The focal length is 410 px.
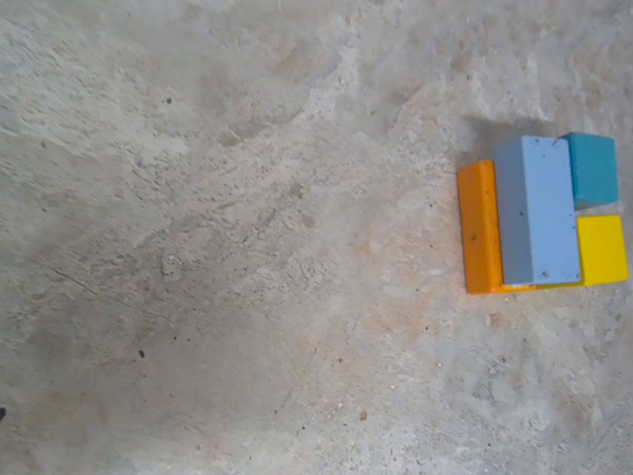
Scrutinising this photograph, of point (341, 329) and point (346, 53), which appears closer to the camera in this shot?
point (341, 329)

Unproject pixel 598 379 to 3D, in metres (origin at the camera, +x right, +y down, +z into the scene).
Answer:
(0.152, 0.075, 0.258)

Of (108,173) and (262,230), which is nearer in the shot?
(108,173)

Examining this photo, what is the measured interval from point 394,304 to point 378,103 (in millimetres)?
88

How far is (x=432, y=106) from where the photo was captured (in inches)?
8.92

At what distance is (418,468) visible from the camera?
0.190 metres

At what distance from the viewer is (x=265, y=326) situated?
164mm

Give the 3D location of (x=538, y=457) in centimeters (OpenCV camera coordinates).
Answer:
(11.1, 10.6, 22.7)

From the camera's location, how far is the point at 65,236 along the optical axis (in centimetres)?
13.1

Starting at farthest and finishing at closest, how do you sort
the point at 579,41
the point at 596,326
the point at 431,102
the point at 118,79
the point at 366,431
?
the point at 579,41 > the point at 596,326 > the point at 431,102 > the point at 366,431 > the point at 118,79

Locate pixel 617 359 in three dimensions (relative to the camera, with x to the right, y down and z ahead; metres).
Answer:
(0.166, 0.067, 0.268)

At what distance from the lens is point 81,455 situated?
0.400 feet

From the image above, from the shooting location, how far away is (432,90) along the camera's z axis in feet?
0.748

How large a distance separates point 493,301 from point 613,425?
0.106 metres

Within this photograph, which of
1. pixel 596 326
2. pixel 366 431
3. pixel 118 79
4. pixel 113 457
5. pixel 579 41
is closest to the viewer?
pixel 113 457

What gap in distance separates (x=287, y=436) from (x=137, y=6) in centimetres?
16.9

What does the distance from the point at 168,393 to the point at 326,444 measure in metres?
0.071

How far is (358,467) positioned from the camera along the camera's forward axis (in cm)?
17.5

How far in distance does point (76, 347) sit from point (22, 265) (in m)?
0.032

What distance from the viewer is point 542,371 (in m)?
0.237

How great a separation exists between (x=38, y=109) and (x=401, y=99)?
0.160 meters

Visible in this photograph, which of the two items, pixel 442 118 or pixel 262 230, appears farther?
pixel 442 118

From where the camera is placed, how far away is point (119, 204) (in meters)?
0.142
